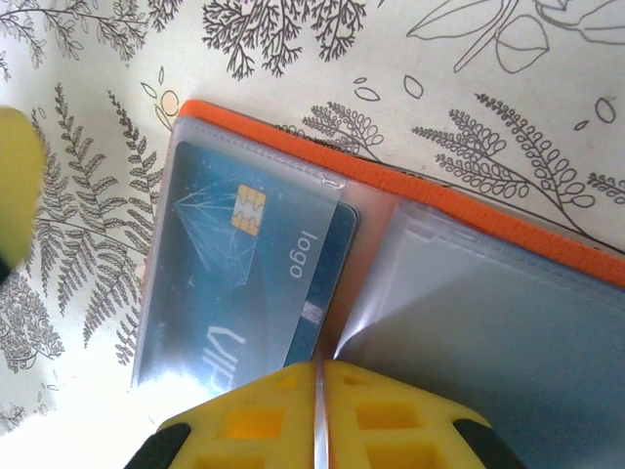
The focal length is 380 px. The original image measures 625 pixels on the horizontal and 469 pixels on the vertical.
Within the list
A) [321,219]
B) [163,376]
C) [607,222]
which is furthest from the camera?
[163,376]

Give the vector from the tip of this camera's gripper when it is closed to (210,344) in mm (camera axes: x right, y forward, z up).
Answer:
(-34, 24, 2)

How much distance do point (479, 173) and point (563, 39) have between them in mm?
27

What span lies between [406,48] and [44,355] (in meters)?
0.20

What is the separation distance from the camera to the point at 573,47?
0.07 m

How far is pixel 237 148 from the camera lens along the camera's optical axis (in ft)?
0.33

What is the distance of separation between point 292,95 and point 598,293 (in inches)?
3.02

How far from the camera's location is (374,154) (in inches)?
3.43

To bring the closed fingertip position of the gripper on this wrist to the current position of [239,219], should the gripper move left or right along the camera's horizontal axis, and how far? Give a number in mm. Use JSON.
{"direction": "left", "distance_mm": 22}

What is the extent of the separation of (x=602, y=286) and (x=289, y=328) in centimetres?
6.9

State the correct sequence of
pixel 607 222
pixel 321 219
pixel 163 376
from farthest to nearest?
pixel 163 376
pixel 321 219
pixel 607 222

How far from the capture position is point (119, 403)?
152mm

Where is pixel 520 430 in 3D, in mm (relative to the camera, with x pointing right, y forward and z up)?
(42, 77, -40)

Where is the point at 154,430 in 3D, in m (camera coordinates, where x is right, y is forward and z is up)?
(-0.061, 0.144, -0.075)

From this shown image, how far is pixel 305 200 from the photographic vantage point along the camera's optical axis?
0.09 meters

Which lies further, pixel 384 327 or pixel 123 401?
pixel 123 401

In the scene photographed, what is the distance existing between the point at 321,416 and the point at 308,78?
80mm

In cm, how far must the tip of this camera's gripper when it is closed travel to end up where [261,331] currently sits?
2.2

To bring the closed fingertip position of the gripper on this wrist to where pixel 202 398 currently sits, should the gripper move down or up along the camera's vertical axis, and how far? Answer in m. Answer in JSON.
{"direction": "down", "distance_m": 0.018}

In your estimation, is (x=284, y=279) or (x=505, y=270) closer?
(x=505, y=270)

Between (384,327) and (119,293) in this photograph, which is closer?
(384,327)

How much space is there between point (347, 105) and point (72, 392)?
0.568 ft

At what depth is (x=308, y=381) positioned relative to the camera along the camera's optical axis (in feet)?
0.26

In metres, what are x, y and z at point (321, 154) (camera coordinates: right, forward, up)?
(0.002, 0.091, 0.019)

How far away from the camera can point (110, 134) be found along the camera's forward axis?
0.13m

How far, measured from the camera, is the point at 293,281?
0.10 metres

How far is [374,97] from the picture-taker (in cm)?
8.5
